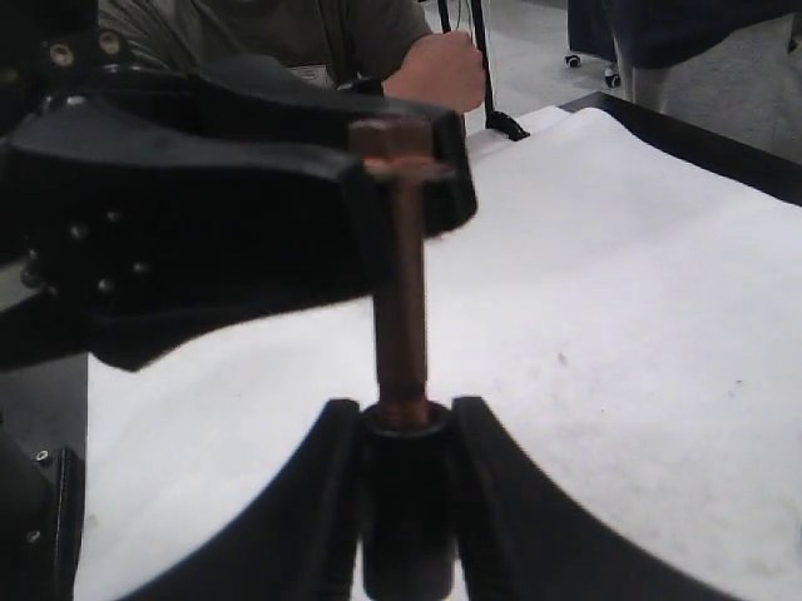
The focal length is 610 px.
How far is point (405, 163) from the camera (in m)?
0.104
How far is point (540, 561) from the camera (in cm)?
6.7
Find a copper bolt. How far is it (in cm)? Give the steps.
Position in the image: (394, 147)
Opposite edges: (393, 120), (425, 425)
Span in pixels = √((425 - 393)² + (425 - 120)²) = 307 px
Real span ≈ 5.3 cm
Distance from the camera = focal length × real span / span in pixels = 610 × 5.3 / 307 = 10.5 cm
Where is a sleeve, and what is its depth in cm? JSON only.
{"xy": [385, 28], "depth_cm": 71.3}
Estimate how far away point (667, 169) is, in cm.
60.7
